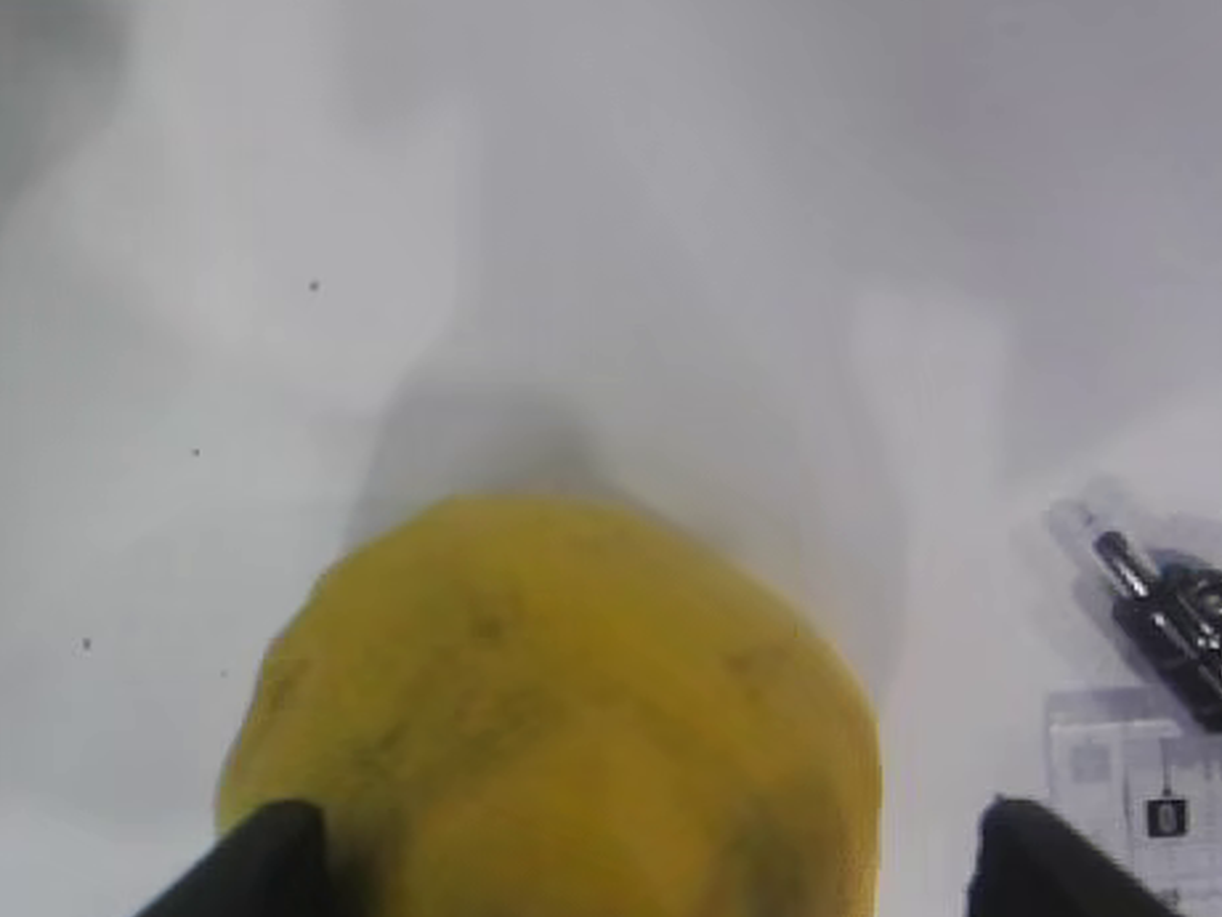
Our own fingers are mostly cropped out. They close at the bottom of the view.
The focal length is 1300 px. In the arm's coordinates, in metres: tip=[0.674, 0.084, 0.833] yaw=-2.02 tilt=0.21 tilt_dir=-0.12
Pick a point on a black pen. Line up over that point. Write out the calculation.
Black pen: at (1204, 633)
Where the gripper would land: (650, 896)
Gap right in the image ~ 0.066 m
Gap up in the image ~ 0.014 m
Image right, in the arm's axes = (cos(yaw), sin(yaw)) = (cos(-2.02), sin(-2.02)) = (-0.434, -0.901)
Image up, in the arm's axes = (-sin(yaw), cos(yaw)) = (0.901, -0.434)
Move = gap right * image right + gap up * image up = 0.066 * (-0.434, -0.901) + 0.014 * (0.901, -0.434) = (-0.016, -0.066) m
Goal = tip + move = (0.674, 0.084) + (-0.016, -0.066) = (0.658, 0.018) m
Length of the move = sqrt((-0.016)**2 + (-0.066)**2) = 0.068 m
Lined up before moving (within 0.02 m)? 0.068 >= 0.02, so no
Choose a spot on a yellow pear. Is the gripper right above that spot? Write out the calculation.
Yellow pear: at (585, 761)
Where the gripper would land: (650, 896)
Gap right in the image ~ -0.005 m
Gap up in the image ~ 0.015 m
Image right, in the arm's axes = (cos(yaw), sin(yaw)) = (cos(-2.02), sin(-2.02)) = (-0.434, -0.901)
Image up, in the arm's axes = (-sin(yaw), cos(yaw)) = (0.901, -0.434)
Move = gap right * image right + gap up * image up = -0.005 * (-0.434, -0.901) + 0.015 * (0.901, -0.434) = (0.016, -0.002) m
Goal = tip + move = (0.674, 0.084) + (0.016, -0.002) = (0.690, 0.082) m
Length of the move = sqrt(0.016**2 + (-0.002)**2) = 0.016 m
Lined up (within 0.02 m)? 0.016 < 0.02, so yes
